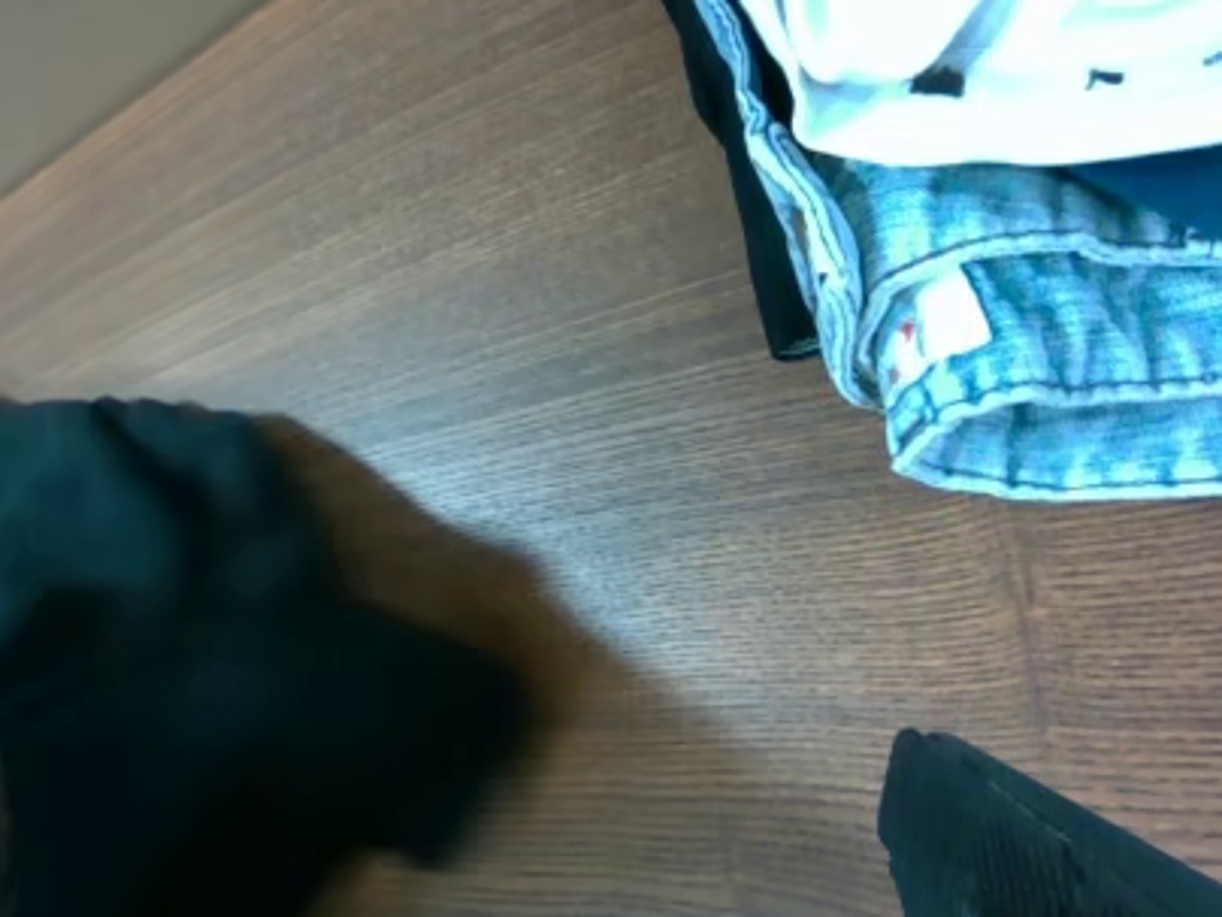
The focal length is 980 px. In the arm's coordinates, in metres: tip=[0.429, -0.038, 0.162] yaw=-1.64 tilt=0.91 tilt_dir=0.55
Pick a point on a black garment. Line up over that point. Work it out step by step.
Black garment: at (273, 724)
Going straight down, the gripper lands at: (909, 726)
Gap right in the image ≈ -0.184 m
Gap up in the image ≈ -0.004 m
Image right, in the arm's axes = (cos(yaw), sin(yaw)) = (cos(-1.64), sin(-1.64)) = (-0.069, -0.998)
Image up, in the arm's axes = (-sin(yaw), cos(yaw)) = (0.998, -0.069)
Move = gap right · image right + gap up · image up = -0.184 · (-0.069, -0.998) + (-0.004) · (0.998, -0.069) = (0.009, 0.184) m
New position = tip + move = (0.429, -0.038) + (0.009, 0.184) = (0.438, 0.146) m
Distance to move = √(0.009² + 0.184²) = 0.184 m
Lined up already (within 0.02 m)? 0.184 ≥ 0.02, so no
